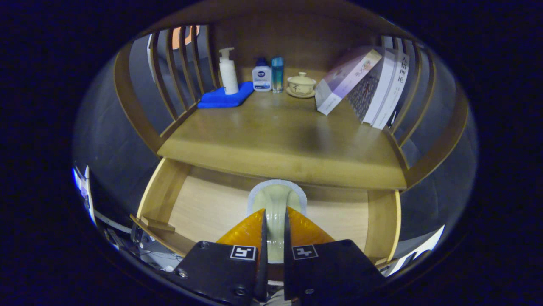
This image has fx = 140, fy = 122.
Q1. distance camera the small white bottle at (261,76)
Answer in a sentence.
A1. That's 13.7 inches.

Q2. How far would I have to move to get from the countertop at (280,135) to the lidded tea bowl at (301,84) in a straight line? Tell me briefly.
A2. Looks like 7.5 inches.

Q3. Estimate the camera's range to the countertop at (280,135). Answer in a sentence.
A3. I'd estimate 10.2 inches.

Q4. Between the white pump bottle at (228,71) and the point at (222,159), which is nearer the lens? Answer in a sentence.
A4. That's the point at (222,159).

